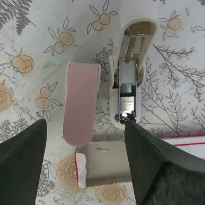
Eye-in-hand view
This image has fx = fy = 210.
the red staple box at (199, 144) camera range	0.195 m
the point at (37, 5) depth (from camera)	0.172 m
the metal magazine at (130, 82) z distance from camera	0.172 m
